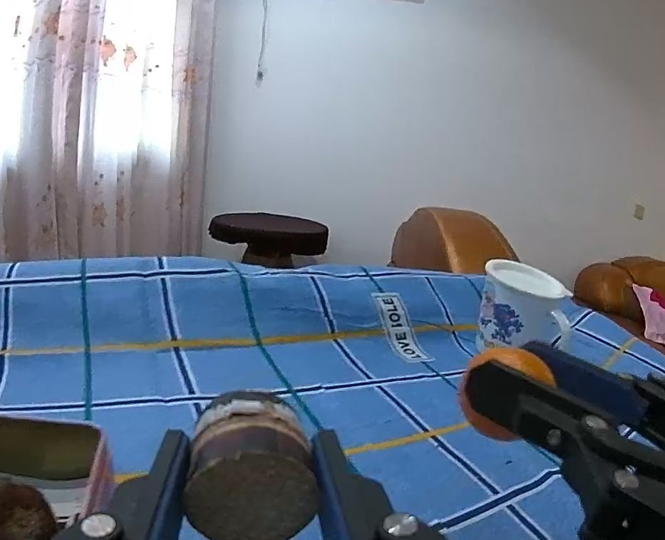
### Which has the lower depth value, pixel (126, 440) or pixel (556, 271)?
A) pixel (556, 271)
B) pixel (126, 440)
B)

### Depth of pixel (393, 277) from the viewer?
A) 95.5 cm
B) 50.2 cm
B)

### I need to know which of pixel (351, 367) and pixel (12, 13) is farther from the camera.
A) pixel (351, 367)
B) pixel (12, 13)
B)

### At what distance from the camera does pixel (161, 269) appear?
A) 39.9 cm
B) 22.2 cm
C) 6.9 cm
D) 12.4 cm
A)

### Range to pixel (28, 206)?
A) 111.6 cm
B) 197.5 cm
A)

### how far pixel (126, 440) from pixel (351, 367)
A) 9.6 cm
B) 4.4 cm
C) 21.0 cm
C)

